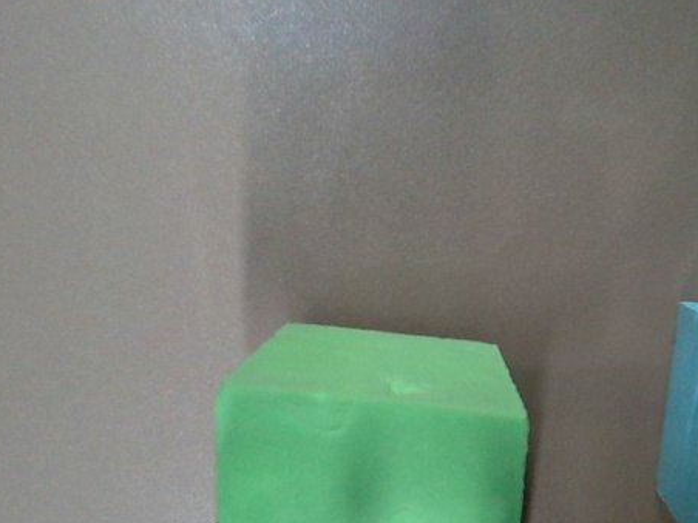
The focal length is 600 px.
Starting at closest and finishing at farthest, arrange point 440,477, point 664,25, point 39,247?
point 440,477 → point 664,25 → point 39,247

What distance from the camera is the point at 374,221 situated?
0.568ft

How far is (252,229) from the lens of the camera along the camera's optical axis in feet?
0.58

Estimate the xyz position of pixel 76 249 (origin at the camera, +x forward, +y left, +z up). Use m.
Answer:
(0.183, 0.079, 0.003)

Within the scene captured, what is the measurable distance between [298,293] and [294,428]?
6.9 cm

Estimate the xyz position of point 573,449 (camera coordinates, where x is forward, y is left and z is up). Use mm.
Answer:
(175, -69, -58)

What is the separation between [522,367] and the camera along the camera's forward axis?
0.17m

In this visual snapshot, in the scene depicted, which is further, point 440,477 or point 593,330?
point 593,330

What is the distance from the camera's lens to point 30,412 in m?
0.19

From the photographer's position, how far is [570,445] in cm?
17.5

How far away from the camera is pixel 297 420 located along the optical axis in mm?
112

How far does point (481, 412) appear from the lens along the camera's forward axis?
0.11 m

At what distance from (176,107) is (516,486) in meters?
0.13

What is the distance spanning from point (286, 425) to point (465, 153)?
0.308 feet

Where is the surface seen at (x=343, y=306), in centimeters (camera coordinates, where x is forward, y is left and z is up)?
(17.7, 0.1, -1.3)

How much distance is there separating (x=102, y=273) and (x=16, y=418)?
55mm

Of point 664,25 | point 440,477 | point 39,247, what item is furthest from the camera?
point 39,247

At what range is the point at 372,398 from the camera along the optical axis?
0.11 metres

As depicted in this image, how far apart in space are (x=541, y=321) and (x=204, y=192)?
10.4 cm

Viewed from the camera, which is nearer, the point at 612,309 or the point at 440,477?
the point at 440,477

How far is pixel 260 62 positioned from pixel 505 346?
106 mm

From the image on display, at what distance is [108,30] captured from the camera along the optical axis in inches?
6.89

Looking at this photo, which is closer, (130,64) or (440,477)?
(440,477)
